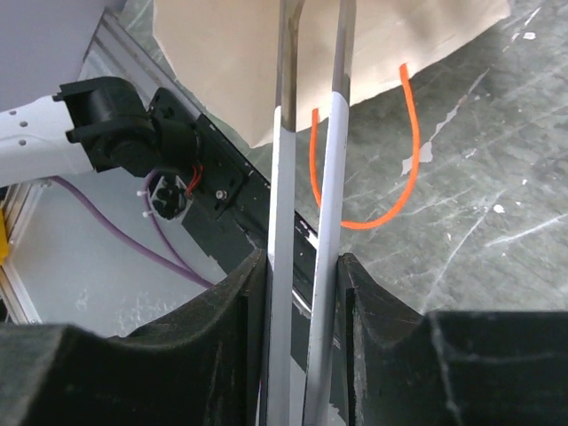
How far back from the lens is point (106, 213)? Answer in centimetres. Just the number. 61.4
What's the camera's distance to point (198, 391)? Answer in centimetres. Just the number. 6.1
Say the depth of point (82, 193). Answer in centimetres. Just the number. 60.5
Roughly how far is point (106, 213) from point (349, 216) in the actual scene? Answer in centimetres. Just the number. 40.8
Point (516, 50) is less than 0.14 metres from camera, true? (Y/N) N
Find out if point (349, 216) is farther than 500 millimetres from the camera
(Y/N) N
